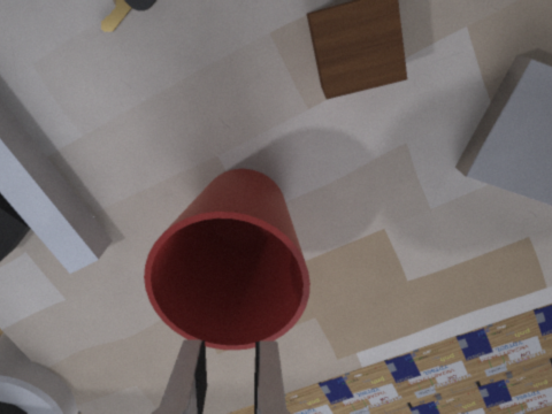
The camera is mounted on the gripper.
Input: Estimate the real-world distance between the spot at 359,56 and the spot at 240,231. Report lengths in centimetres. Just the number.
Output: 13
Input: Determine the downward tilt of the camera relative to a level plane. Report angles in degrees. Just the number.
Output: 65
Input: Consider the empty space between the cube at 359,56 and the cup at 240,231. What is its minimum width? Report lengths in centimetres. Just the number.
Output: 5
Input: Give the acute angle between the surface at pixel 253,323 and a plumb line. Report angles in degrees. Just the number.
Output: 8
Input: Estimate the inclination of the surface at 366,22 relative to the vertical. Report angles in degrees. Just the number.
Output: 90
